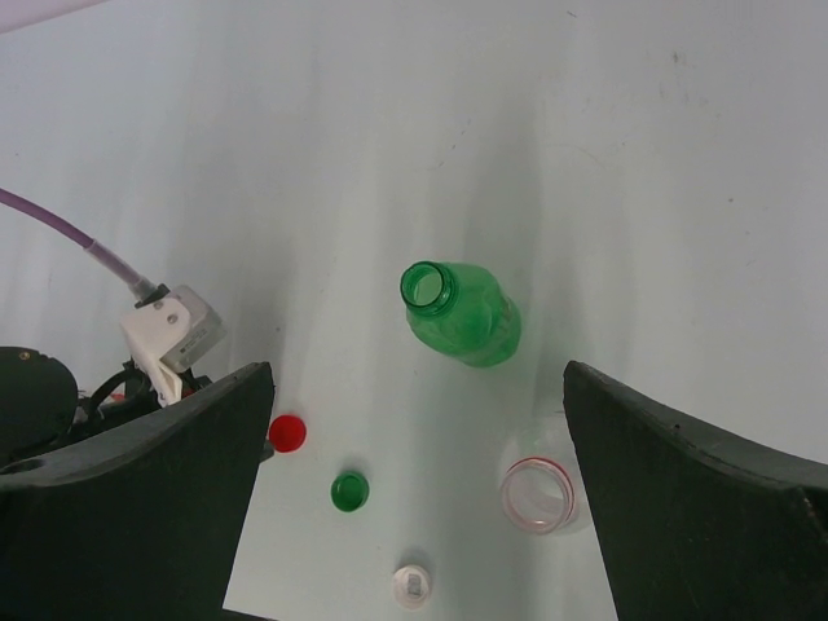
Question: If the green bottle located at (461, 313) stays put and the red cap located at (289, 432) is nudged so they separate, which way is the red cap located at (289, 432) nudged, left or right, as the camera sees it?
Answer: Left.

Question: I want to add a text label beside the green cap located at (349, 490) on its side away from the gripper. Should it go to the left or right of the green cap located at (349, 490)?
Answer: Left.

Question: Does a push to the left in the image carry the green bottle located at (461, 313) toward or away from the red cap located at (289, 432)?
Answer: Toward.

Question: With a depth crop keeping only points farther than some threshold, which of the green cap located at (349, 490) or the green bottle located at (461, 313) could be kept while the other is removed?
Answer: The green cap.

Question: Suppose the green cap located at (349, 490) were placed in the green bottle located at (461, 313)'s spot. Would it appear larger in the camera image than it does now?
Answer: Yes.

